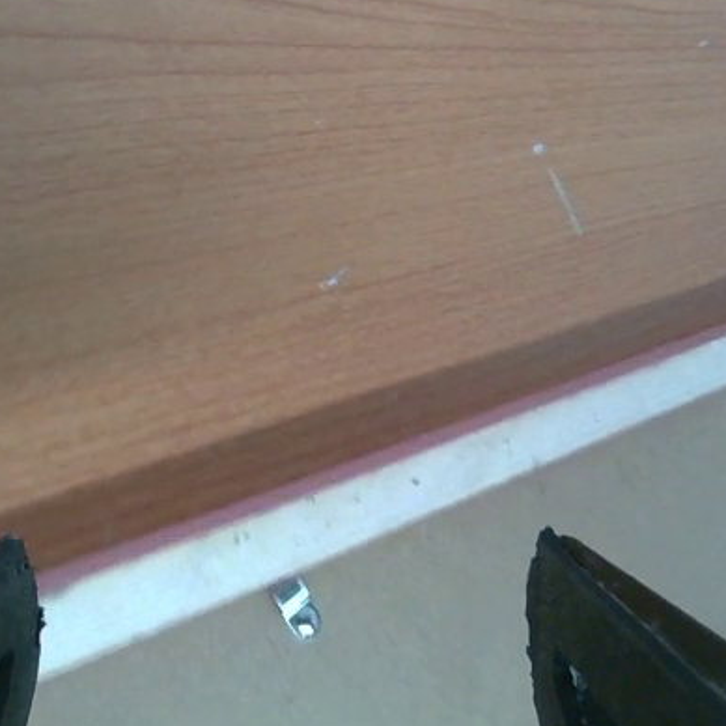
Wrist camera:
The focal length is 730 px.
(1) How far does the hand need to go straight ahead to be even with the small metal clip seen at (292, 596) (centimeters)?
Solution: 6.0
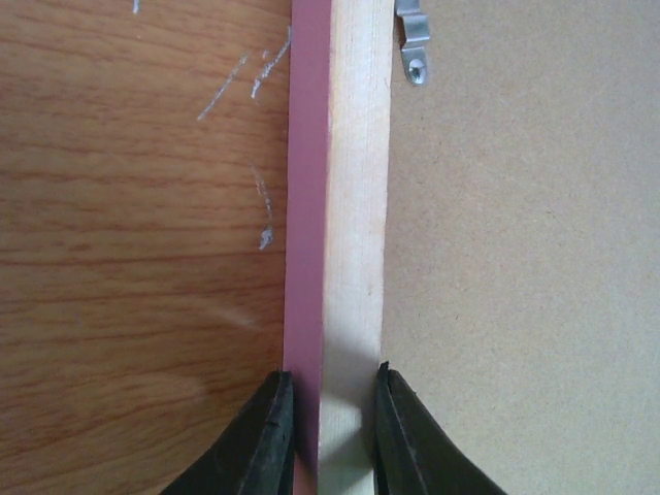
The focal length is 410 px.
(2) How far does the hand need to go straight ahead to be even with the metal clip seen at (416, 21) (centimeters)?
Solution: 4.6
